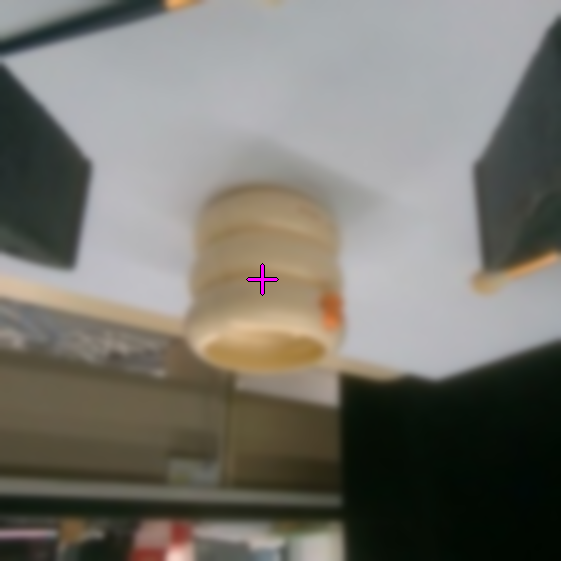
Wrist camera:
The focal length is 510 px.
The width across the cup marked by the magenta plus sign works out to 0.097 m.
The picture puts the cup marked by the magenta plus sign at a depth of 0.299 m.
